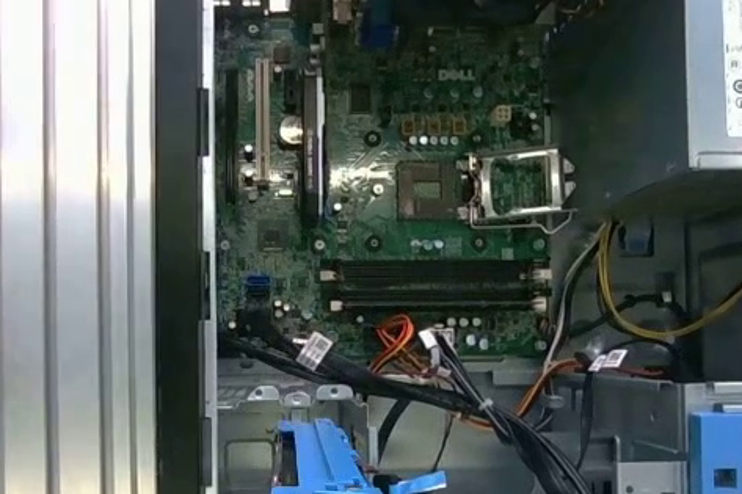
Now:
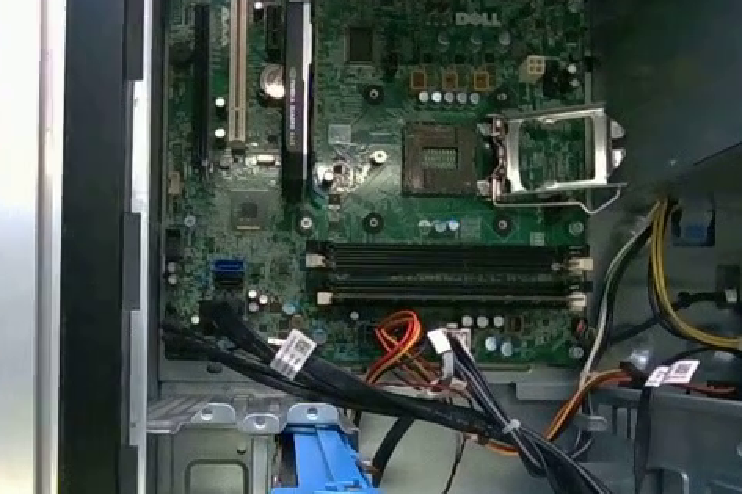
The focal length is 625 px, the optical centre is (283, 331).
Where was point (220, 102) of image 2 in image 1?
[248, 148]
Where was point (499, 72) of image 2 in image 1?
[474, 119]
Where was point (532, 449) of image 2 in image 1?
[502, 422]
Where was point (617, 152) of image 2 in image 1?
[568, 184]
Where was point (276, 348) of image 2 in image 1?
[301, 346]
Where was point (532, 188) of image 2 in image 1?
[502, 213]
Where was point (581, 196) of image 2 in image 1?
[542, 219]
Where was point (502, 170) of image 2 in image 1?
[478, 198]
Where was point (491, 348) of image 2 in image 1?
[471, 344]
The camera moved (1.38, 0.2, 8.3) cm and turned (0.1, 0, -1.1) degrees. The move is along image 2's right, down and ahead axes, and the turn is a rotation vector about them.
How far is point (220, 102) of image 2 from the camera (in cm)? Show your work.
In image 1: (248, 148)
Lens distortion: small
With the camera's turn undone = (248, 148) rotated by (-0.1, 0, 1.1) degrees = (252, 149)
Disparity in y = 149 - 102 = 47 px
Pixels from centre = 149 - 331 = -182 px
Depth = (focal length × move down - pixels from centre × move ahead) / disparity = (625 × 0.2 - (-182) × 8.3) / 47 = (125 - (-1510.6)) / 47 = 1635.6 / 47 = 34.8 cm
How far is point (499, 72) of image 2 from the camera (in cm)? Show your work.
In image 1: (474, 119)
Lens distortion: small
With the camera's turn undone = (474, 119) rotated by (-0.1, 0, 1.1) degrees = (478, 124)
Disparity in y = 124 - 72 = 52 px
Pixels from centre = 124 - 331 = -207 px
Depth = (focal length × move down - pixels from centre × move ahead) / disparity = (625 × 0.2 - (-207) × 8.3) / 52 = (125 - (-1718.1)) / 52 = 1843.1 / 52 = 35.4 cm
